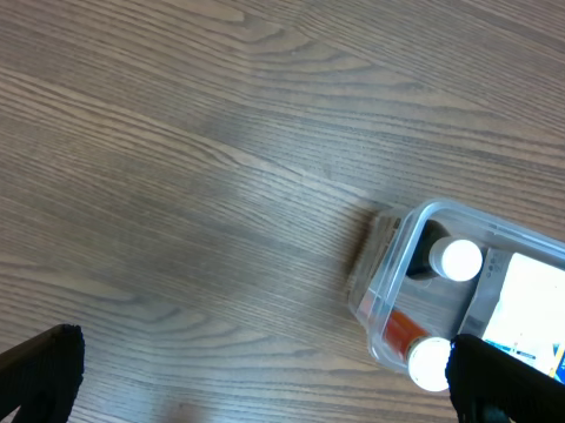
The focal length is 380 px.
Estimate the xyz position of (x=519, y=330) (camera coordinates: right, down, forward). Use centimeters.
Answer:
(21.8, 11.0, 35.9)

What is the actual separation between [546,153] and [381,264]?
24.0 cm

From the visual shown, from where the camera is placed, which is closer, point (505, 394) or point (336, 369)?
point (505, 394)

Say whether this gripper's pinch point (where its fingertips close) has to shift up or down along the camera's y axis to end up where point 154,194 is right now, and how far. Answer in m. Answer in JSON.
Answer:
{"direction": "up", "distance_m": 0.050}

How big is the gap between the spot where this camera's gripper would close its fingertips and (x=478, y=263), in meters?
0.23

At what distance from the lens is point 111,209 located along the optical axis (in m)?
0.35

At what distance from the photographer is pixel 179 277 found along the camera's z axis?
14.13 inches

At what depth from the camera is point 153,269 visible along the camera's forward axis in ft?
1.17

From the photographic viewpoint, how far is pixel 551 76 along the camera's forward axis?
0.40 m

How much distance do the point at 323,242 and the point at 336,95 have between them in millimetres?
143

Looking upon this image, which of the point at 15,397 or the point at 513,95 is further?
the point at 513,95

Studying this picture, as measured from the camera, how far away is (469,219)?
29.5 centimetres

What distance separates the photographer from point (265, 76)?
0.36m

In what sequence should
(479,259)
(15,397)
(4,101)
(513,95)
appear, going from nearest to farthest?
(15,397)
(479,259)
(4,101)
(513,95)

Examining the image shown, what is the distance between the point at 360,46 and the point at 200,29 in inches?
6.03

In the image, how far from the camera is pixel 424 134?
38.6 cm

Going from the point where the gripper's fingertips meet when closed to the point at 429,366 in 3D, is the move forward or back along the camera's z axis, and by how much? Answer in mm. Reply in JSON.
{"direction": "forward", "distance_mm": 149}

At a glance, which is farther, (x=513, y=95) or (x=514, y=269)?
(x=513, y=95)

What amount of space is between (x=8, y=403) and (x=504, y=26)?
0.48m

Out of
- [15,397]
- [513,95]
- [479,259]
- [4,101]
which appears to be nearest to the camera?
[15,397]

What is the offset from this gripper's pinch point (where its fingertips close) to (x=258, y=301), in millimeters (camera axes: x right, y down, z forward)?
(-18, 53, 276)

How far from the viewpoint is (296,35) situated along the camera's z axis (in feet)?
1.19

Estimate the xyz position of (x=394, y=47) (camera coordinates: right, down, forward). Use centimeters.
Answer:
(10.9, -16.0, 37.7)

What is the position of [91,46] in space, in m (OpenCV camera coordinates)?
(-0.174, -0.150, 0.338)

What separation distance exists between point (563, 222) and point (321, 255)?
0.26 metres

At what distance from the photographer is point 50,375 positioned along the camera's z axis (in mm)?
79

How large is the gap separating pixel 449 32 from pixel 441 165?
0.430ft
